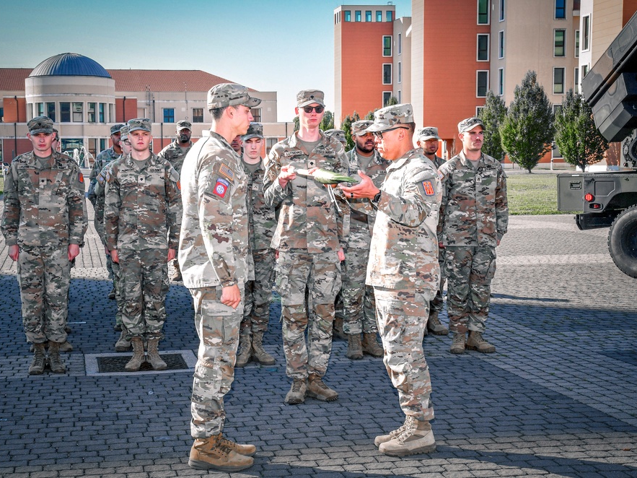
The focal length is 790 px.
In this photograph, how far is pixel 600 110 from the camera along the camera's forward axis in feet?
43.5

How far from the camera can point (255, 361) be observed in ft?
25.4

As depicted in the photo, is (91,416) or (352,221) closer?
(91,416)

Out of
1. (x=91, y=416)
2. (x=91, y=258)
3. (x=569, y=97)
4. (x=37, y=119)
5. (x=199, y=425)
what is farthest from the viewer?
(x=569, y=97)

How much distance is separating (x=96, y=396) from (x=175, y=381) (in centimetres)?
75

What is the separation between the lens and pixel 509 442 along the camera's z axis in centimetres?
545

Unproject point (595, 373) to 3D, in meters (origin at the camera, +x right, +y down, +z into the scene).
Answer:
(2.55, 1.24, 7.24)

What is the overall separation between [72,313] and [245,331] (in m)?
3.44

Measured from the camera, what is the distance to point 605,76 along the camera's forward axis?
12824 mm

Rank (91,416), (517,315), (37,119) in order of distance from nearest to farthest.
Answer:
(91,416)
(37,119)
(517,315)

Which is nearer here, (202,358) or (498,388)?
(202,358)

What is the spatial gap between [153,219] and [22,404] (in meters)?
2.08

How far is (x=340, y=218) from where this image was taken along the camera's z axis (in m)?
6.99

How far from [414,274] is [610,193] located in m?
8.55

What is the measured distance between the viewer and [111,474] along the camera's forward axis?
4.82m

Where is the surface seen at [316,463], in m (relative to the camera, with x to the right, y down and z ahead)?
(-0.01, 1.45, 5.05)

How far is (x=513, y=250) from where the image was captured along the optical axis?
16.1 m

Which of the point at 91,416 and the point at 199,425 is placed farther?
the point at 91,416

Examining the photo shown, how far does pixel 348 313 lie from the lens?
7861 millimetres

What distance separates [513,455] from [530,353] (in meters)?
2.96

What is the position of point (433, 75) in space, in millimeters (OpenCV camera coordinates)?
(10314, -14601, 70231)

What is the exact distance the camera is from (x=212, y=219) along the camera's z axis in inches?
189

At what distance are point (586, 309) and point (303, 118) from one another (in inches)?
216
